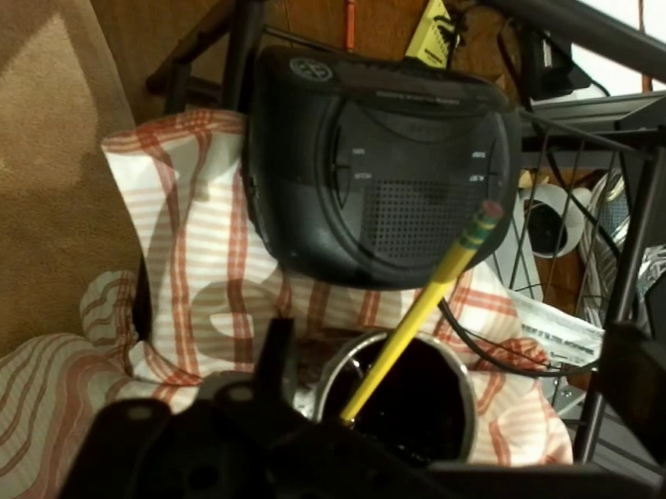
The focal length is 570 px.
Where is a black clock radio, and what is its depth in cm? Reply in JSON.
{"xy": [384, 147], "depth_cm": 23.7}
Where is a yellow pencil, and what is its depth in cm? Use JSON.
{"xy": [459, 255], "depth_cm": 17.6}
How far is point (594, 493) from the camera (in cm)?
9.0
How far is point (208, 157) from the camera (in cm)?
25.3
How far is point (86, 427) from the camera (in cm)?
31.0
